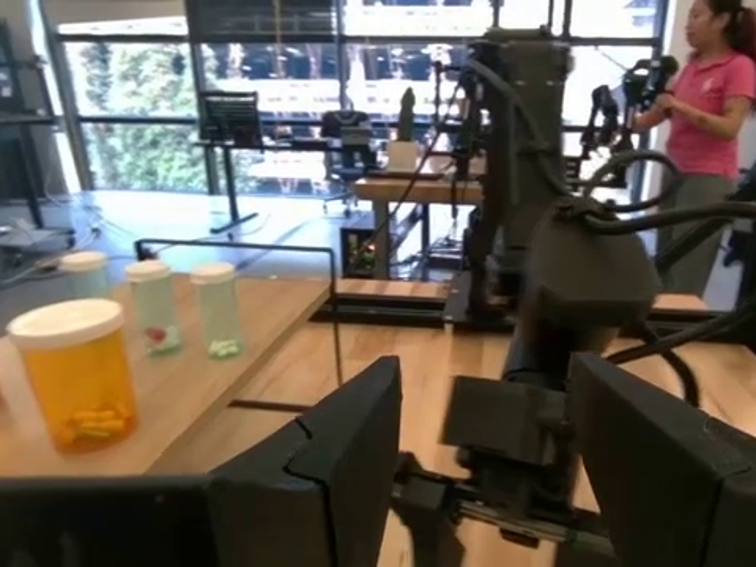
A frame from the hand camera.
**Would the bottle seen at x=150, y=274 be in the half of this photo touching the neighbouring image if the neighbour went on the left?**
yes

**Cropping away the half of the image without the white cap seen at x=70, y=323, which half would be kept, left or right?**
left

